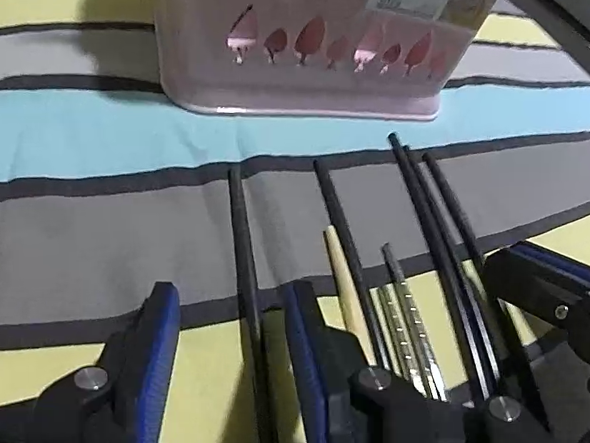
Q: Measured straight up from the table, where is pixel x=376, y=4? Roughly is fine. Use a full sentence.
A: Relative to the table, the height of pixel x=376, y=4 is 5 cm.
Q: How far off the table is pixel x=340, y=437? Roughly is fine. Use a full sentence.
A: Measured up from the table, pixel x=340, y=437 is at 5 cm.
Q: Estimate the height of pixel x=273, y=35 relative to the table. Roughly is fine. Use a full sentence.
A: Measured up from the table, pixel x=273, y=35 is at 3 cm.
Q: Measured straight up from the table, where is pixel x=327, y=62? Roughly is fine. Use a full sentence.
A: Relative to the table, the height of pixel x=327, y=62 is 2 cm.
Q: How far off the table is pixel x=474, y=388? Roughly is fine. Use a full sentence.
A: Relative to the table, the height of pixel x=474, y=388 is 0 cm.
